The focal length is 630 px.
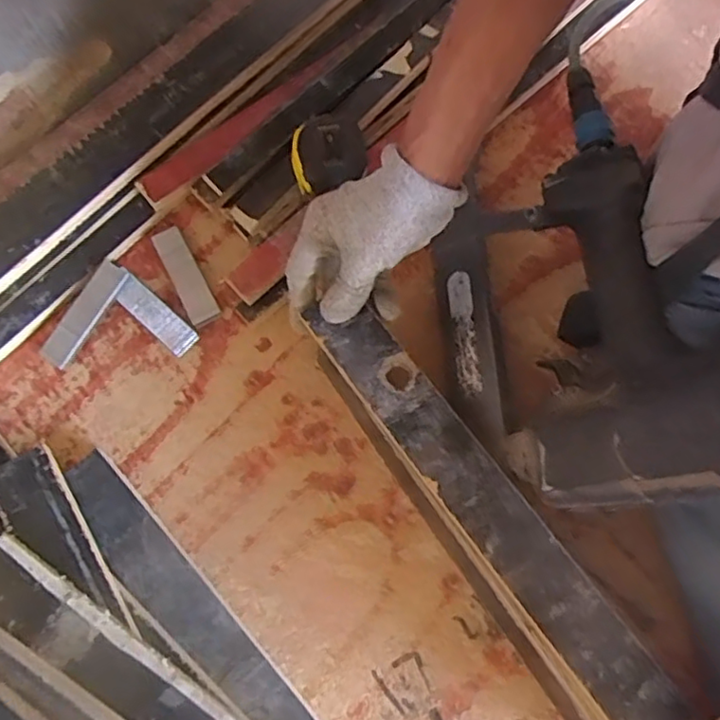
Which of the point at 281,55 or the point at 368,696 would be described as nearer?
the point at 368,696

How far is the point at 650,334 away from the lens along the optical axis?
430 millimetres

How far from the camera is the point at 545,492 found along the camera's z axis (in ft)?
1.392

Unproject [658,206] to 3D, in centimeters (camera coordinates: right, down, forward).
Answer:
(20.2, -10.4, 42.3)

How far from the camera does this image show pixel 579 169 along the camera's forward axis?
0.459 meters

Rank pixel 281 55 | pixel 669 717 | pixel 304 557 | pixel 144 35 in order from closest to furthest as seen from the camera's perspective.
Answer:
pixel 669 717 → pixel 304 557 → pixel 281 55 → pixel 144 35

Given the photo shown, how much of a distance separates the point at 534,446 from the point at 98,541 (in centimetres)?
32.5

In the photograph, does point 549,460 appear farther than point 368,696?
No

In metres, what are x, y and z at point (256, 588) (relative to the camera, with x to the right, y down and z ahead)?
(-0.081, 0.178, 0.487)

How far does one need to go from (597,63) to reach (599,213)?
0.287m

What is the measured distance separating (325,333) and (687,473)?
10.21 inches

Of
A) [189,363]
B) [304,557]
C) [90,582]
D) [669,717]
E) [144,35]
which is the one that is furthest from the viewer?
[144,35]

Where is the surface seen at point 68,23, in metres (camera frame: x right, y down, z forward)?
(-0.282, -0.325, 0.605)

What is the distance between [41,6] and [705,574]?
0.722 meters

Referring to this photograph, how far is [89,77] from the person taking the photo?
2.190 feet

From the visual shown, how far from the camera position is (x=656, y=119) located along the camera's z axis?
0.605 meters

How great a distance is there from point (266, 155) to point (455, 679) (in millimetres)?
462

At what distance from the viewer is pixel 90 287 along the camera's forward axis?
55.6 cm

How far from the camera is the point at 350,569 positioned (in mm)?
490

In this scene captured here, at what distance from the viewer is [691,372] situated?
38.8 centimetres

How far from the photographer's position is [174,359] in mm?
546

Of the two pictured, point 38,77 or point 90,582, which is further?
point 38,77

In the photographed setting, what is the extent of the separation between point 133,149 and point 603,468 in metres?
0.518
